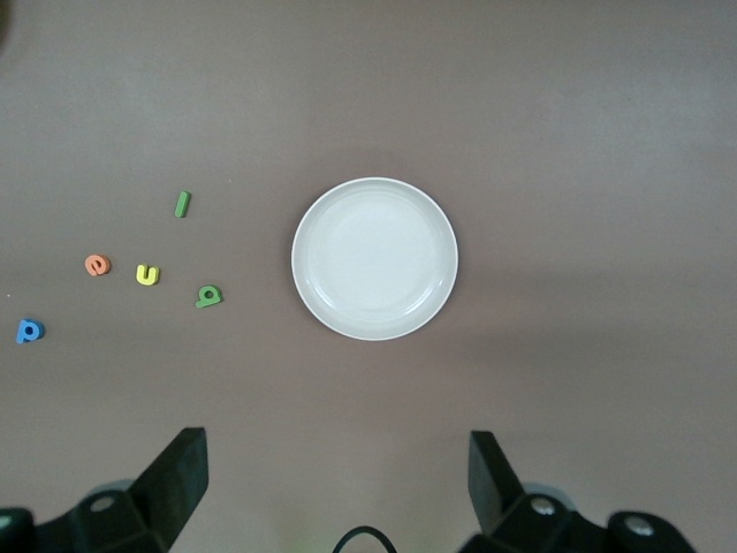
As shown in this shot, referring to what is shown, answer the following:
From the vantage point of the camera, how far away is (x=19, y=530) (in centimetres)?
9.6

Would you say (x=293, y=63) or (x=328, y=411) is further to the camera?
(x=328, y=411)

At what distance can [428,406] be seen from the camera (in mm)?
602

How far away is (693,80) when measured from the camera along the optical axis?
517 mm

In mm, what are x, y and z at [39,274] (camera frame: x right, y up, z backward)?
(-418, 4, -556)

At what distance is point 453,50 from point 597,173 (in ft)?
0.74

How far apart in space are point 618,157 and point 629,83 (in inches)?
3.30

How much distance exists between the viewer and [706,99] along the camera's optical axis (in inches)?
20.55

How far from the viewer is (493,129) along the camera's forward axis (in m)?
0.53

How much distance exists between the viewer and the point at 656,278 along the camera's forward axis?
0.57m

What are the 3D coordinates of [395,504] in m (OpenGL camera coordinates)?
(0.035, -0.323, -0.635)

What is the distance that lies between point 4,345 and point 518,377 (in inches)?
26.69

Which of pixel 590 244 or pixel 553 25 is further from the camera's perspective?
pixel 590 244

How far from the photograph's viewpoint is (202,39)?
0.50 meters

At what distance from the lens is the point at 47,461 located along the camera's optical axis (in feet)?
2.01

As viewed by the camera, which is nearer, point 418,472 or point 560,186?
point 560,186

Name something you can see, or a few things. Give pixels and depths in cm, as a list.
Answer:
- beige plate (374, 259): 55.2 cm

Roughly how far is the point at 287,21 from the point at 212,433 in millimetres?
529
